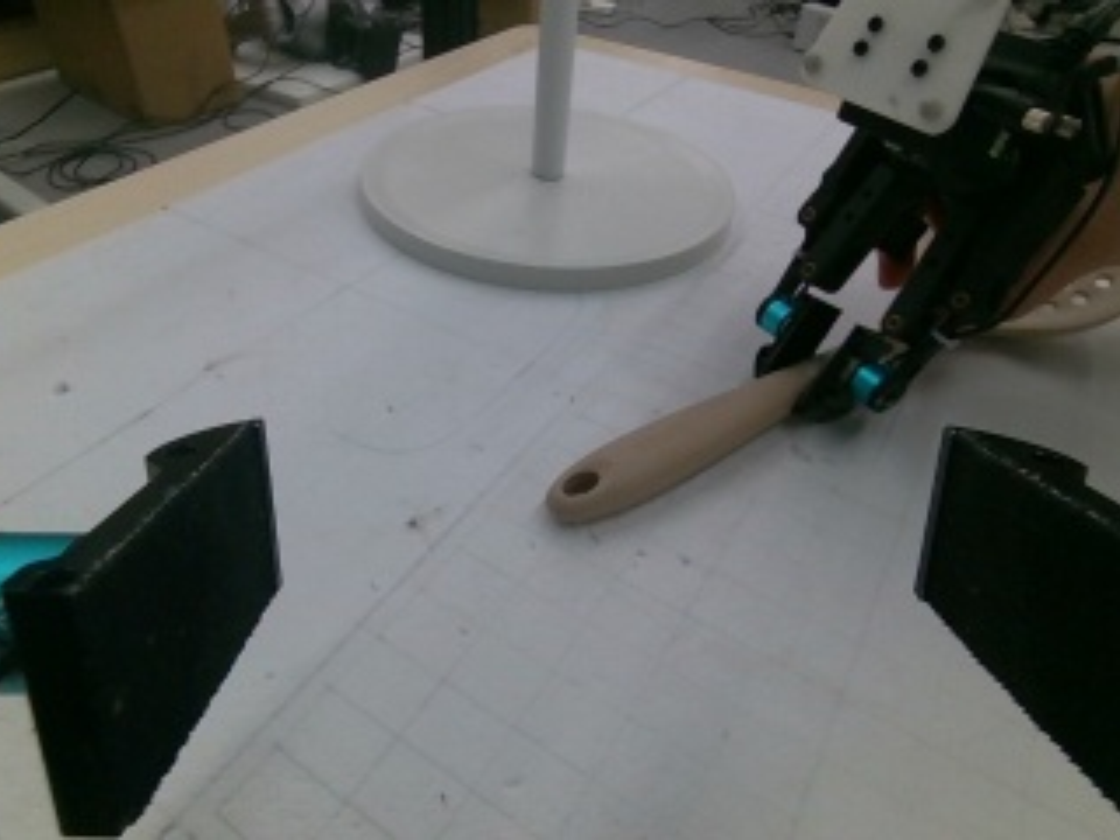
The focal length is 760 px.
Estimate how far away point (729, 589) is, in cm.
24.1
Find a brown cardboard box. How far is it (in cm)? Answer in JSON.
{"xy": [141, 54], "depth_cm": 190.1}
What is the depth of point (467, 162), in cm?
43.6
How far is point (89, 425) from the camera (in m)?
0.28
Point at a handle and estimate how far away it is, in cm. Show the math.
Pixel: (673, 446)
Edge pixels: (673, 415), (699, 468)
Apparent span = sqrt((699 - 673)**2 + (468 - 415)**2) = 59 px
Actual span ~ 2.1 cm
Distance = focal length * actual span / apparent span = 760 * 2.1 / 59 = 27.1 cm
